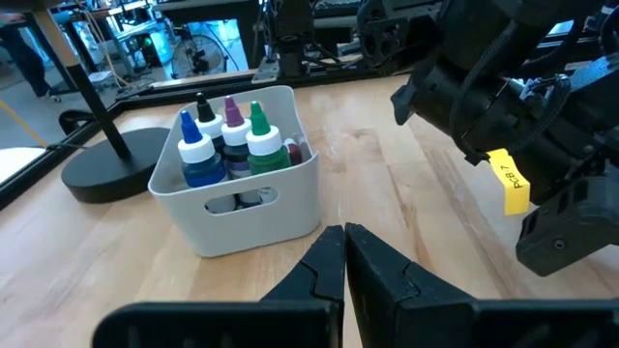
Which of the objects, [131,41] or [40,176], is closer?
[40,176]

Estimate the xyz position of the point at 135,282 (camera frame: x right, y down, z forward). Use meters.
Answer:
(-0.153, 0.091, 0.270)

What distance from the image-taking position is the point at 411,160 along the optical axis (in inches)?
14.35

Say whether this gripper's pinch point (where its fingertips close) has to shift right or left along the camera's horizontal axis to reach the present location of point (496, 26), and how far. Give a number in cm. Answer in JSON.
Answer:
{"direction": "right", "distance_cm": 8.9}

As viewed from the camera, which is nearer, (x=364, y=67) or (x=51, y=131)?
(x=364, y=67)

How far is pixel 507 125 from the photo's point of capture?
0.197m

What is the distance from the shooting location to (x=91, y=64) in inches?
137.62

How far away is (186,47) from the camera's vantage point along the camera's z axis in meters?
3.143

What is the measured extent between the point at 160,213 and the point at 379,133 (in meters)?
0.290

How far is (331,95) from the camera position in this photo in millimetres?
562

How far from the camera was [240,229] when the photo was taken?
0.262 metres

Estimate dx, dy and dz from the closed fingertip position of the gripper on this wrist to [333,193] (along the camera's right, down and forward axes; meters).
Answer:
(0.012, -0.002, 0.224)

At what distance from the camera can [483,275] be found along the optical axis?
23.1cm

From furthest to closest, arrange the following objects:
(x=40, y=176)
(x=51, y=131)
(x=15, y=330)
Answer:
(x=51, y=131)
(x=40, y=176)
(x=15, y=330)

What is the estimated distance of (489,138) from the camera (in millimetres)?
206

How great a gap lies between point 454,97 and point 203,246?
0.225m

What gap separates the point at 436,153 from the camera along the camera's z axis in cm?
36.9

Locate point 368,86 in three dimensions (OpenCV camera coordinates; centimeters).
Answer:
(10.3, -16.7, 57.4)

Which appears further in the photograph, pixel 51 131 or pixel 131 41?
pixel 131 41

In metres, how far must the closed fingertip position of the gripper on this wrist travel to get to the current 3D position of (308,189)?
0.146

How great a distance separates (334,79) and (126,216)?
431 millimetres

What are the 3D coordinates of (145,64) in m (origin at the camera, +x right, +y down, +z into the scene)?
(-1.950, -1.333, 3.646)

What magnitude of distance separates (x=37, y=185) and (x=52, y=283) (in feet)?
0.758

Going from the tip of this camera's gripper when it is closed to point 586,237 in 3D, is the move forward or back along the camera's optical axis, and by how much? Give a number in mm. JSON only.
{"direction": "forward", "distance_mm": 38}

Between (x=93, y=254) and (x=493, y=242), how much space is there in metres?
0.368

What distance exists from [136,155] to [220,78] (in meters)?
0.333

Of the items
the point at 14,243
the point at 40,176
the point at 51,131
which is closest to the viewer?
the point at 14,243
